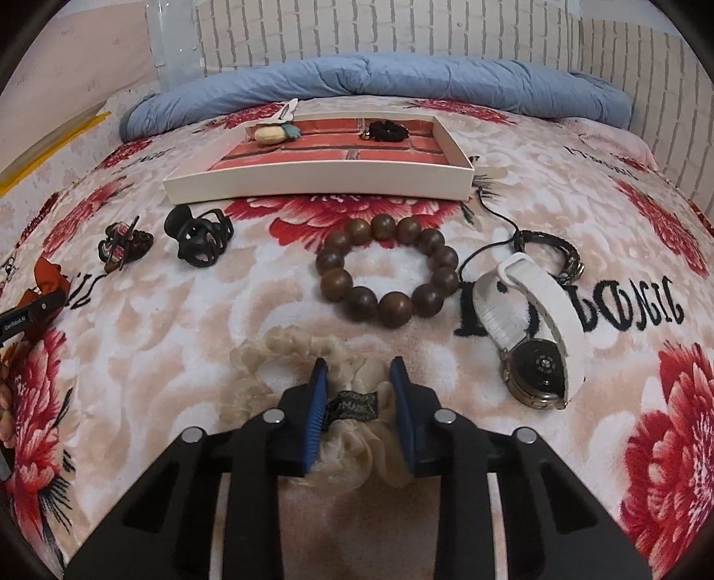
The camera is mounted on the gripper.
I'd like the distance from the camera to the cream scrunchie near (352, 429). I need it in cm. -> 9.6 cm
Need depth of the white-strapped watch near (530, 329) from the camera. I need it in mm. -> 141 mm
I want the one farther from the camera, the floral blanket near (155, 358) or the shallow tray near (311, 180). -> the shallow tray
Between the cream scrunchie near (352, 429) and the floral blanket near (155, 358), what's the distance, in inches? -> 5.2 in
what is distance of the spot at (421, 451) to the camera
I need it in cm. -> 6.6 cm
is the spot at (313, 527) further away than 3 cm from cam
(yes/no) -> yes
